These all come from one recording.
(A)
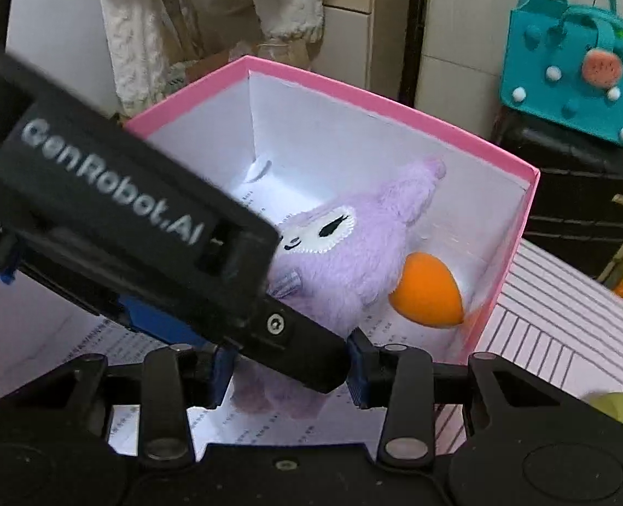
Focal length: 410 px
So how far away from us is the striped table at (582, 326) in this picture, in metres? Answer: 0.245
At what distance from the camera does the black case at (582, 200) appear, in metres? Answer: 0.638
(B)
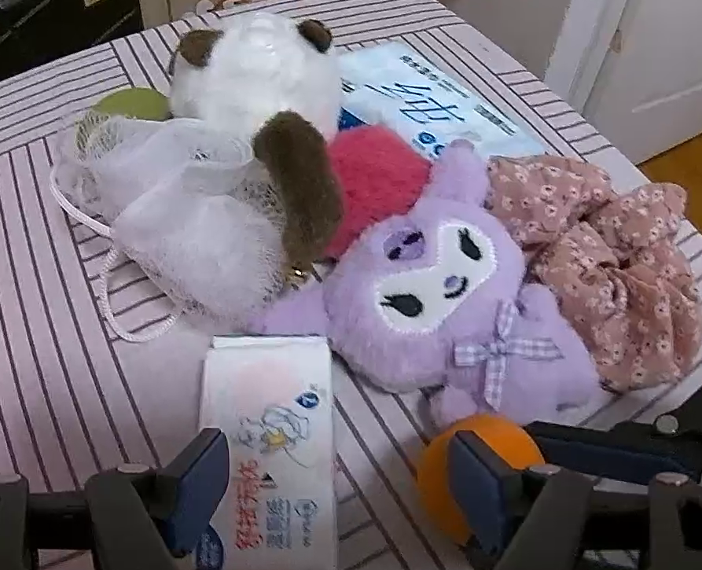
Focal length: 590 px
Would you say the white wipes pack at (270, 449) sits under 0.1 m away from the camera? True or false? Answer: False.
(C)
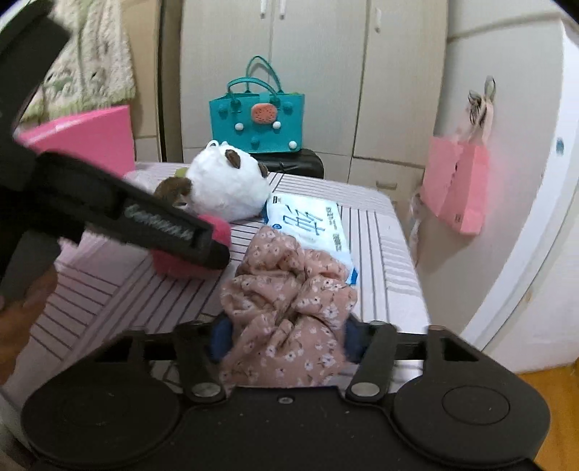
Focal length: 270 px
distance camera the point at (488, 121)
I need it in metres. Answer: 0.550
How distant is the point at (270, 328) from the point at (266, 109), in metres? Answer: 0.770
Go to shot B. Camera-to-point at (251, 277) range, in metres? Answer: 0.195
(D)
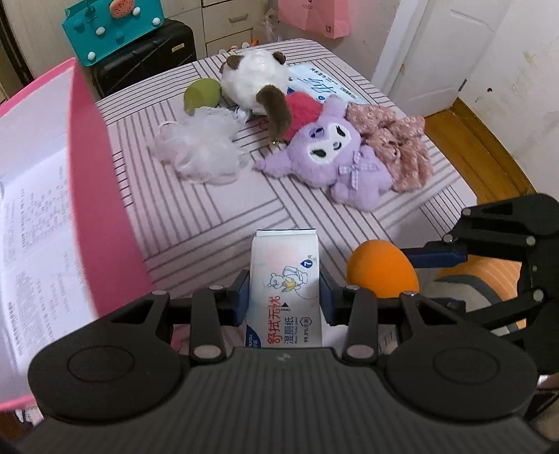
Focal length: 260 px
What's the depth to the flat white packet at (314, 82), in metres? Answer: 0.295
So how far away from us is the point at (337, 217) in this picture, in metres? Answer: 0.228
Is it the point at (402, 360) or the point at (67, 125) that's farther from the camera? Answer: point at (67, 125)
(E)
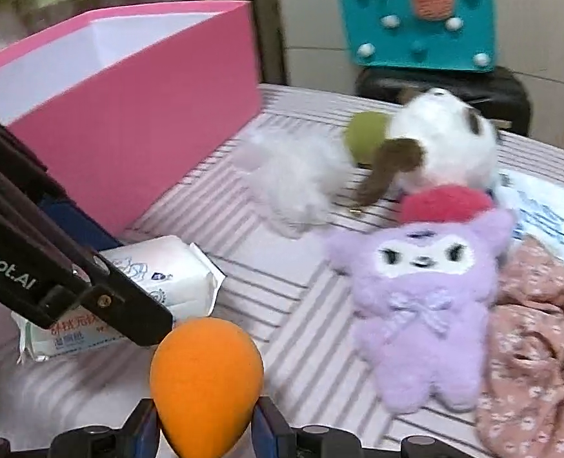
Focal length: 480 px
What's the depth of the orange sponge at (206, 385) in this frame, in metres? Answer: 0.134
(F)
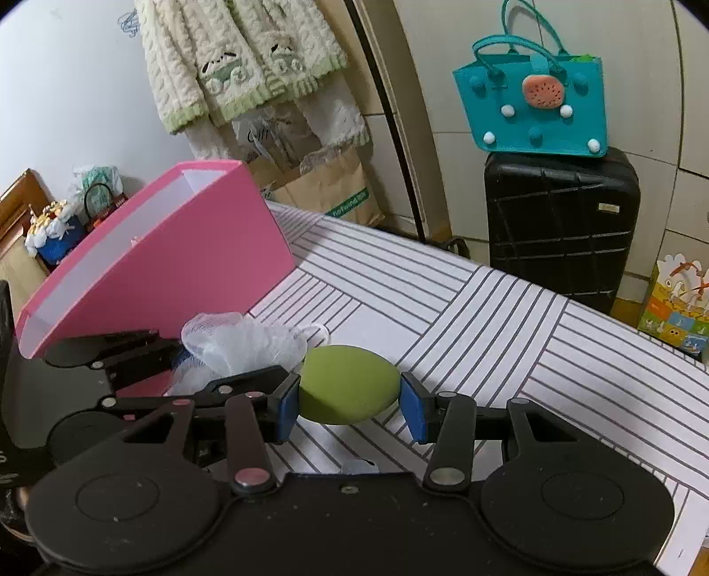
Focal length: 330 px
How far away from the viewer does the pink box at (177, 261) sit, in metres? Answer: 0.211
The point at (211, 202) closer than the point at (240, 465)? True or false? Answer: False.
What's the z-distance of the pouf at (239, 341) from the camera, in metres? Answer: 0.173
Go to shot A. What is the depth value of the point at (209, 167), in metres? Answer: 0.269
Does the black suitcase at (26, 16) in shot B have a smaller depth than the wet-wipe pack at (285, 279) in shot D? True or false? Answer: False.
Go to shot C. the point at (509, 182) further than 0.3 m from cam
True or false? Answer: True.
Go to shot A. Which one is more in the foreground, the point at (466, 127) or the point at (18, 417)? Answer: point at (18, 417)
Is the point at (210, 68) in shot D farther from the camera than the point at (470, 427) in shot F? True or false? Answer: True.
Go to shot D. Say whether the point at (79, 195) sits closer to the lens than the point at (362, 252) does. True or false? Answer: True.
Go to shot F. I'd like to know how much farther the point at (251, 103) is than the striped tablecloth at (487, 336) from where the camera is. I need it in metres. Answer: 0.537
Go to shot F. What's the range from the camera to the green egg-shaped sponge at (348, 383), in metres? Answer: 0.142
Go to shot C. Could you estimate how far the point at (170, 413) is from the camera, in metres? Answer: 0.049
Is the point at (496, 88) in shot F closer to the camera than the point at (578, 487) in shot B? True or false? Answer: False.
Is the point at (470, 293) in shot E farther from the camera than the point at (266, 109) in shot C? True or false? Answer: False.
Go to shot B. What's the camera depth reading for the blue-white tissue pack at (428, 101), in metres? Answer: 0.279
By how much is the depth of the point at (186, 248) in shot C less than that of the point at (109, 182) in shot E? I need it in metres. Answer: 0.182
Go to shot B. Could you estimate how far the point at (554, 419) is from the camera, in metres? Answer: 0.201
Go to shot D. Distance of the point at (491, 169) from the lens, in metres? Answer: 1.177
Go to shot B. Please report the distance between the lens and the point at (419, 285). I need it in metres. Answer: 0.189
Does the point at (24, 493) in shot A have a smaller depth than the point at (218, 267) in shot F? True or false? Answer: True.
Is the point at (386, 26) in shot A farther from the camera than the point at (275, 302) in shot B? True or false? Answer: True.
